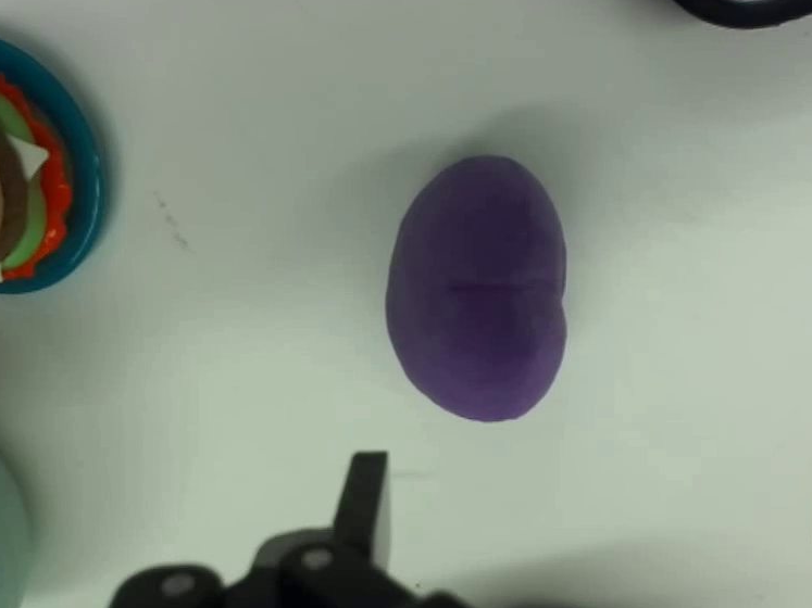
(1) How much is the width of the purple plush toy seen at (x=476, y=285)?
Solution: Somewhere near 2.2 in.
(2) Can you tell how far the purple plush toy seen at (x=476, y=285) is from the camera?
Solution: Around 9.5 in.
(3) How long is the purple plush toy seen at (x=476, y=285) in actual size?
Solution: That's around 3.3 in.
